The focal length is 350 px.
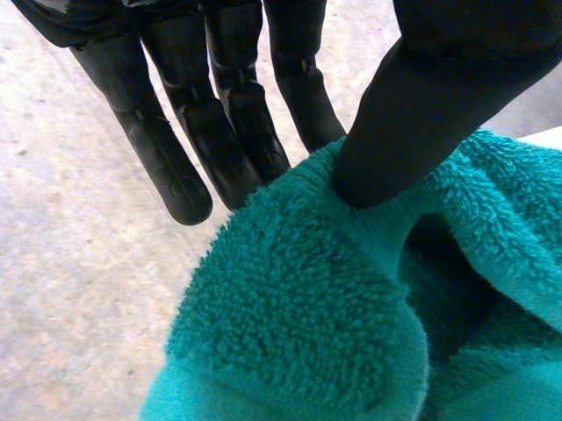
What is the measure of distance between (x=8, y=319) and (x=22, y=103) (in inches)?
13.29

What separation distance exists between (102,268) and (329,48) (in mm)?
671

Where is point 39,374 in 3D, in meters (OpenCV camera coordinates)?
(-0.369, 0.245, 0.521)

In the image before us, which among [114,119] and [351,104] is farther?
[351,104]

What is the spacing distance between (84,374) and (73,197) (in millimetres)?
285

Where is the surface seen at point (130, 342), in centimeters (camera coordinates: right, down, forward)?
(-25.4, 21.7, 57.4)

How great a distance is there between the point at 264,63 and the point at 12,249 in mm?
568

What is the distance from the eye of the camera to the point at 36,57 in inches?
22.14

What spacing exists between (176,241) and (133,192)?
0.369ft

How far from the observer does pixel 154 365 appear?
0.586m

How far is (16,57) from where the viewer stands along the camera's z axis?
55.2 cm

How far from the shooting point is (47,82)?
0.566 meters

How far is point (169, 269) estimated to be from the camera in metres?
0.611

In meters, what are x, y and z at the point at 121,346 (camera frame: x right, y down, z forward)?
(-0.266, 0.222, 0.568)

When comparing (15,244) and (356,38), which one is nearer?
(15,244)

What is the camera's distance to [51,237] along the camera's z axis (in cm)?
54.5

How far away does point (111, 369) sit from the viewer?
0.559m

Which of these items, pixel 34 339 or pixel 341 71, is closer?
pixel 34 339

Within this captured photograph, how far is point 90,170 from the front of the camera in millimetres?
577

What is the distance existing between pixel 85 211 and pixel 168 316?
0.225 metres

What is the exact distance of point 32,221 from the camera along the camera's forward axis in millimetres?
537
